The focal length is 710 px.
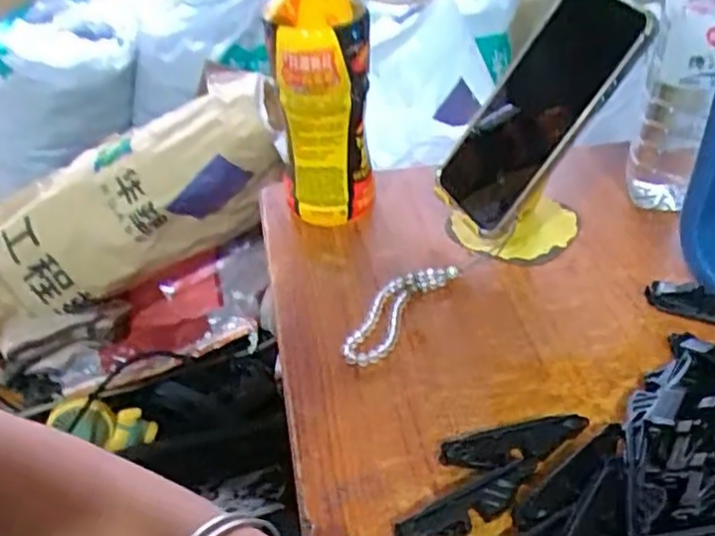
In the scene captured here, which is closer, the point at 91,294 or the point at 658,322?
the point at 658,322

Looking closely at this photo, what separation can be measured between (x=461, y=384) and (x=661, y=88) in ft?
0.882

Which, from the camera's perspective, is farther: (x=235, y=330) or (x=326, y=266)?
(x=235, y=330)

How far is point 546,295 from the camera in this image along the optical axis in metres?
0.473

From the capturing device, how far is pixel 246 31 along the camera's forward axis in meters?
1.251

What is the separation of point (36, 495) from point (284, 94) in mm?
297

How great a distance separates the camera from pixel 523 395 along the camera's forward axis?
40.5 cm

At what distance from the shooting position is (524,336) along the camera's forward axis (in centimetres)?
44.3

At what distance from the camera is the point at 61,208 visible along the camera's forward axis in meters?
0.834

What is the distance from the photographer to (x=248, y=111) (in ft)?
2.429

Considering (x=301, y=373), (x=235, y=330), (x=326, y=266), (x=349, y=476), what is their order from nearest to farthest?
(x=349, y=476), (x=301, y=373), (x=326, y=266), (x=235, y=330)

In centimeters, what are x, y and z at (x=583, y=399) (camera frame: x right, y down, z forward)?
(13.1, 7.6, 39.9)

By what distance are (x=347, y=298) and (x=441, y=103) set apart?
603 mm

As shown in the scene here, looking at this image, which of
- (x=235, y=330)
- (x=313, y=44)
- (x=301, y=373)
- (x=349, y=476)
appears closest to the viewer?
(x=349, y=476)

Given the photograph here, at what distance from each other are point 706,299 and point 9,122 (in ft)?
4.294

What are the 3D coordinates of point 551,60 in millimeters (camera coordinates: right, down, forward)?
(150, -160, 546)

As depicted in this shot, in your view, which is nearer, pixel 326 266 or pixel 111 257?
pixel 326 266

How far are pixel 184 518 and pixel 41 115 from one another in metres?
1.205

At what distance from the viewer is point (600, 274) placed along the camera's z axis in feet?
1.587

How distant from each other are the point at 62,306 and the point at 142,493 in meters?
0.609

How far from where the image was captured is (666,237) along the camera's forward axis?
1.670ft

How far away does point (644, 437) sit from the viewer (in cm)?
34.1

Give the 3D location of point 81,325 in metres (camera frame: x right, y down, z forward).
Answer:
(-0.326, 0.069, 0.853)
